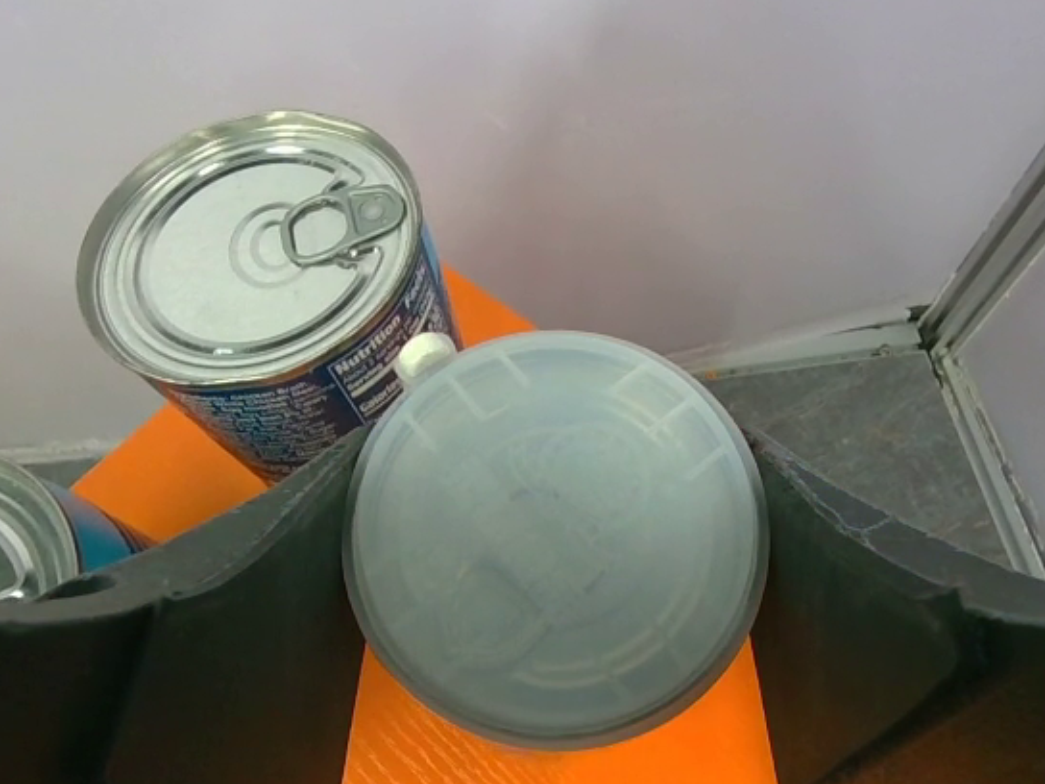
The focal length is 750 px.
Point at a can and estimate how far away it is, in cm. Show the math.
Location: (262, 275)
Endpoints: (159, 390), (397, 153)
Apparent size = √((397 − 159)² + (390 − 153)²) = 336 px
Physical size ≈ 8.3 cm
Depth = focal length × physical size ÷ apparent size = 750 × 8.3 ÷ 336 = 18.5 cm
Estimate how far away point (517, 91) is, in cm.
39.2
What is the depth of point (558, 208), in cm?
47.7
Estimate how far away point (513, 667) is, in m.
0.108
